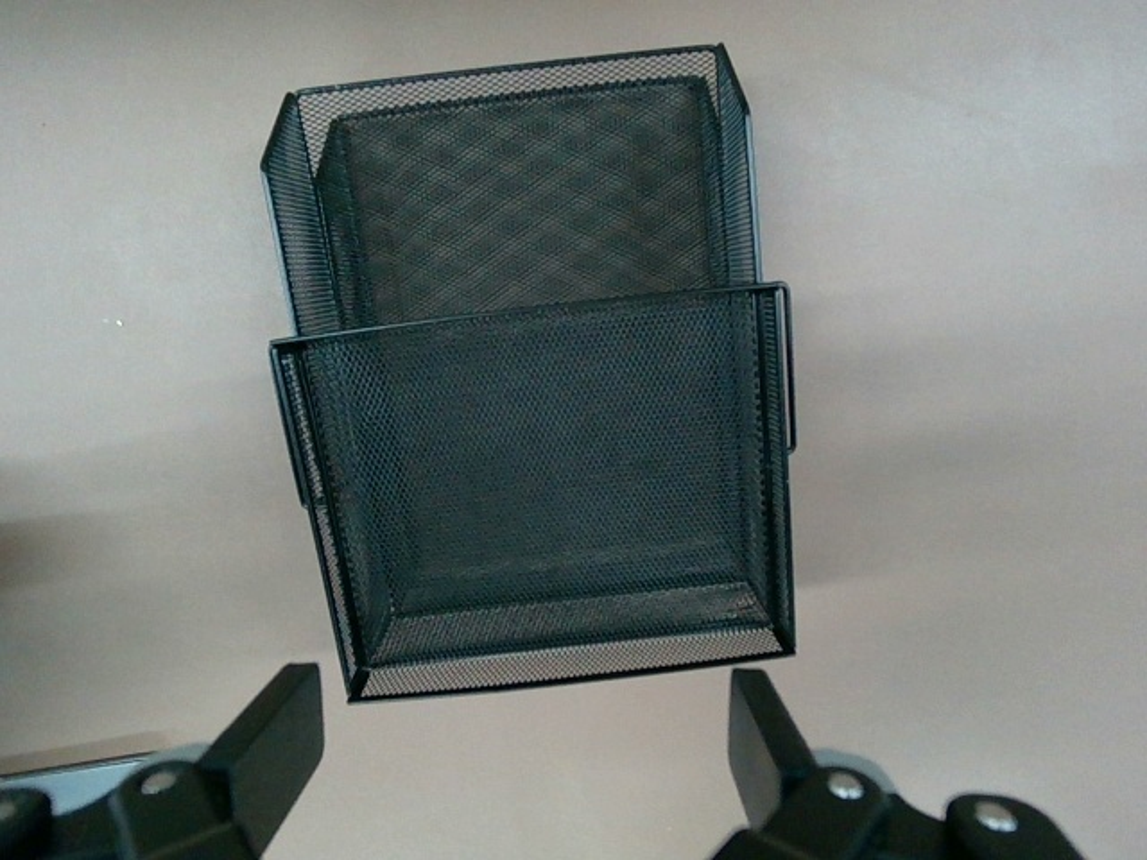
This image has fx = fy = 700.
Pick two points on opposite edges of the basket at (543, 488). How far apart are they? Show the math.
True size ≈ 24.9 cm
Opposite edges: (312, 520), (786, 466)
Size in pixels = √((786 − 312)² + (520 − 466)²) = 477 px
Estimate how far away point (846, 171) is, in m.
0.462
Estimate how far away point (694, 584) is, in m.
0.498
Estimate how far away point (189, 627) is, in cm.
52.8
